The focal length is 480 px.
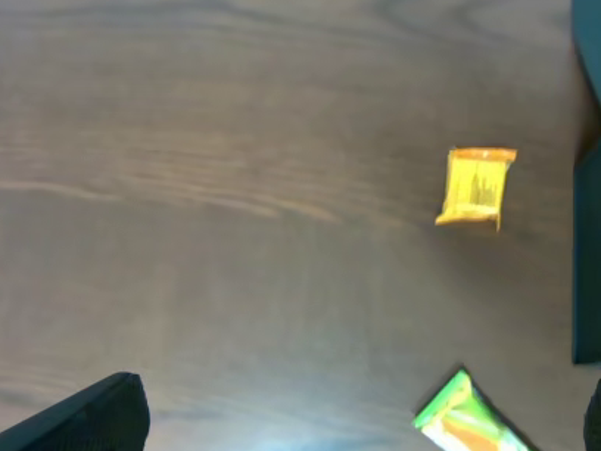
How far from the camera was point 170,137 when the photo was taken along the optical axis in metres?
0.511

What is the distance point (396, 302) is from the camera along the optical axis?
0.416 metres

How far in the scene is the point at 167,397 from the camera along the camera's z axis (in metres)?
0.426

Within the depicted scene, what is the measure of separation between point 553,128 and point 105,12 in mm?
511

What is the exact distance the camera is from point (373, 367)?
40.2 cm

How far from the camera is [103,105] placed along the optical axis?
53.8cm

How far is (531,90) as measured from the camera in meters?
0.459

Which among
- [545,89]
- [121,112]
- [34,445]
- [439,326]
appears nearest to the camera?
[34,445]

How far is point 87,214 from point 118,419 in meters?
0.445

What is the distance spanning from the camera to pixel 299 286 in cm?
43.6

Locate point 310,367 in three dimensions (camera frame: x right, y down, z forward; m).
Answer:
(0.009, 0.122, 0.412)

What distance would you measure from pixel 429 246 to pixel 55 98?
428 millimetres

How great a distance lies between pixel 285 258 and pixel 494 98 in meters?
0.263

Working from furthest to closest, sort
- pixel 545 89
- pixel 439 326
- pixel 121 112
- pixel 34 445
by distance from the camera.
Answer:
1. pixel 121 112
2. pixel 545 89
3. pixel 439 326
4. pixel 34 445

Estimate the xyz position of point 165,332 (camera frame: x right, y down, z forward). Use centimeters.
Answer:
(-11.8, 9.6, 44.5)

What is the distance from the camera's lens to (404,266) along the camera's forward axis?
0.425 m

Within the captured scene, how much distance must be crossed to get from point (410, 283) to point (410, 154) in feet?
0.422

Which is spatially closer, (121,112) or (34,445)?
(34,445)

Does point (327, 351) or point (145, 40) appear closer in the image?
point (327, 351)

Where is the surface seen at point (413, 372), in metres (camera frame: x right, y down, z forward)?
(0.096, 0.124, 0.395)

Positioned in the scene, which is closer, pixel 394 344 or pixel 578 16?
pixel 394 344

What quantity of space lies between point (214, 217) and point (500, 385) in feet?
0.983

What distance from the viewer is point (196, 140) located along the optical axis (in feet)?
1.656
